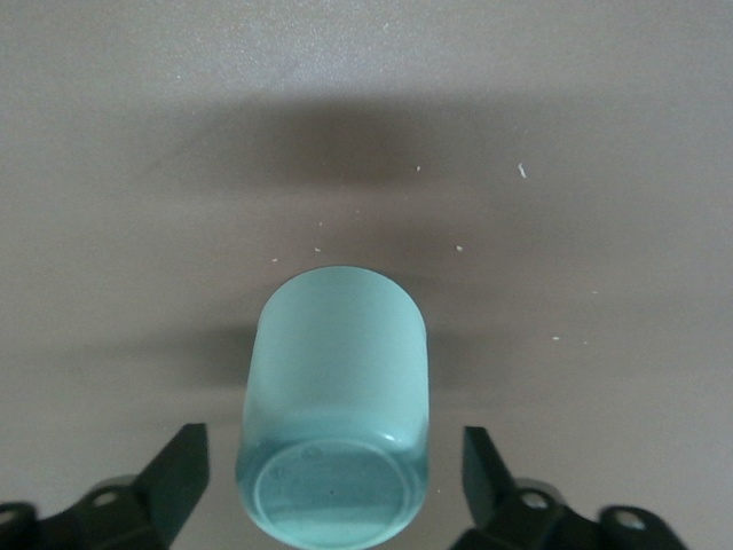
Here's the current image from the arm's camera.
1. Does the light blue cup lie closer than 6 cm to the tips of the claw?
Yep.
